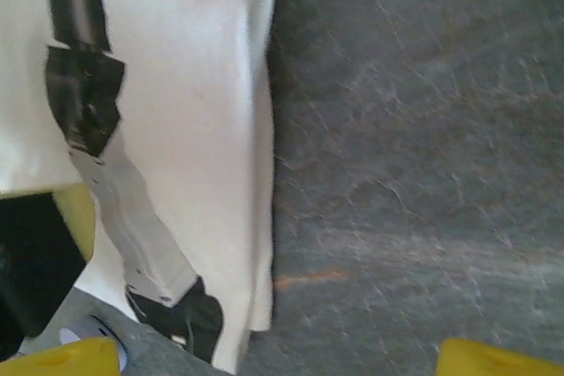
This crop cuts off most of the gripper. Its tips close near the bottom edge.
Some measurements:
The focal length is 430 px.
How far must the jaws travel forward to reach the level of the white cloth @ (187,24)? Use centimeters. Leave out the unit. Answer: 11.4
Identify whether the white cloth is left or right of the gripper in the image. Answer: left
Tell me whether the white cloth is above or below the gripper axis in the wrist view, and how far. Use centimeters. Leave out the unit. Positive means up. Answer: +5.9
